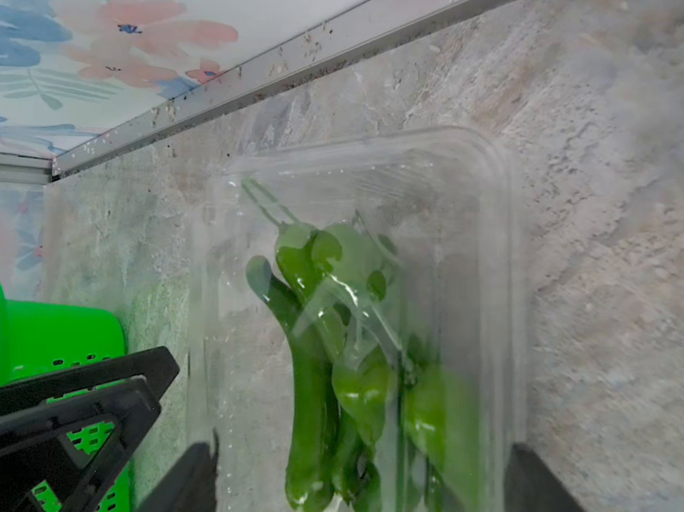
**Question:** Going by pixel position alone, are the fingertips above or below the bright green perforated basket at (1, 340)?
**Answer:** Below

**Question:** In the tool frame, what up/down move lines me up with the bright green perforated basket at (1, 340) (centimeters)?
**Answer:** Down: 12.5 centimeters

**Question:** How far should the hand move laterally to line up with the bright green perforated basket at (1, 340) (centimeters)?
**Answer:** Left: 24.6 centimeters

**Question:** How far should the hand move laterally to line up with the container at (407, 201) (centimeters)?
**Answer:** Right: 1.6 centimeters

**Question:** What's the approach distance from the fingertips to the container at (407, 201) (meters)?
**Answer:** 0.126 meters

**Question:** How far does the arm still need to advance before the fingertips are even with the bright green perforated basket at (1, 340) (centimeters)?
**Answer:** 17.3 centimeters

